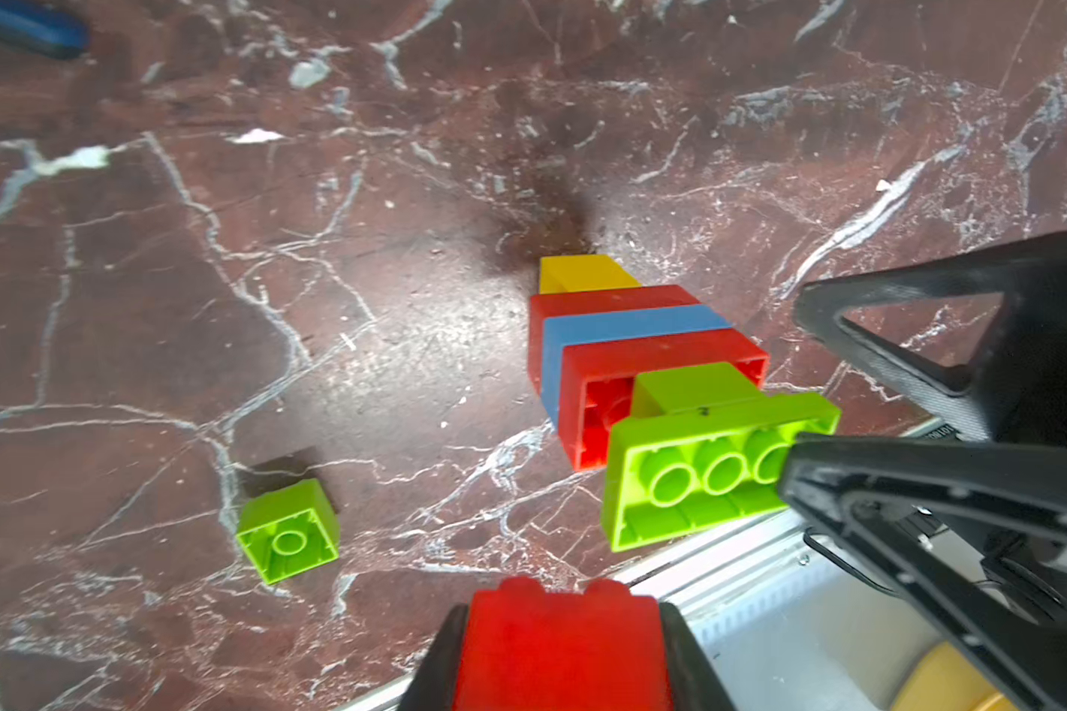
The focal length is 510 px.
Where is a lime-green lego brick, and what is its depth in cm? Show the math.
Location: (290, 521)
Edge pixels: (273, 491), (303, 570)
Size in the image = sqrt((303 - 273)**2 + (570 - 491)**2) = 85 px
Actual size ~ 3.7 cm
Depth = focal length * actual size / size in the image = 510 * 3.7 / 85 = 22.2 cm
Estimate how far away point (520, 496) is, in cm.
28.7
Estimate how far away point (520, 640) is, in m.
0.08
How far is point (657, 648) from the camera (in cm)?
7.9
